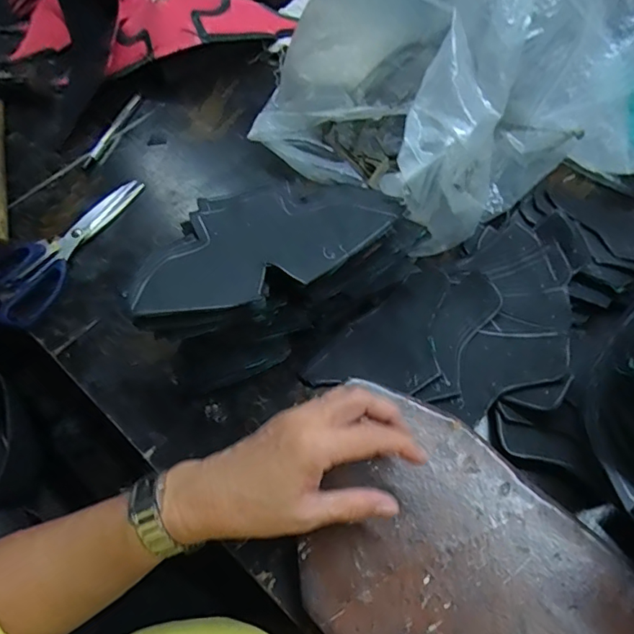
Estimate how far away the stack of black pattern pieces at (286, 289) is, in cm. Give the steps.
Opposite edges: (183, 386), (419, 226)
Physical span ≈ 23.1 cm
Span in the image = √((419 − 183)² + (386 − 226)²) = 285 px
Focal length ≈ 500 px
Depth = focal length × physical span / span in the image = 500 × 23.1 / 285 = 40.5 cm
